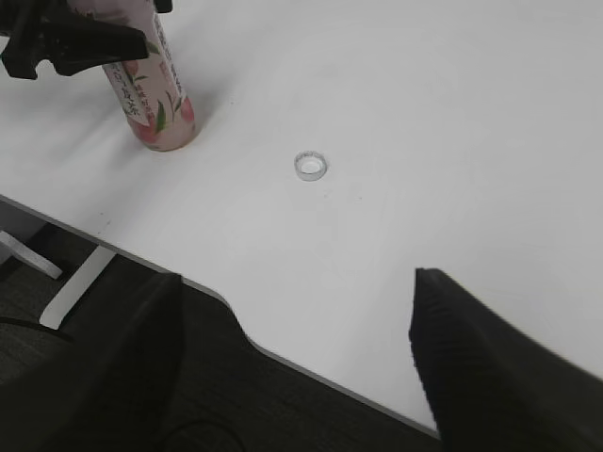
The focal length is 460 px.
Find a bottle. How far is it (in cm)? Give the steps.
Position in the image: (142, 85)
Edge pixels: (109, 81), (169, 51)
Size in the image = √((169 - 109)² + (81 - 51)²) = 67 px
Real size ≈ 5.8 cm
Depth = focal length × real size / size in the image = 460 × 5.8 / 67 = 39.8 cm
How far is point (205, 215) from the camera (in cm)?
42.0
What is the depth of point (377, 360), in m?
0.336
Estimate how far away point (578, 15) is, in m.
0.549
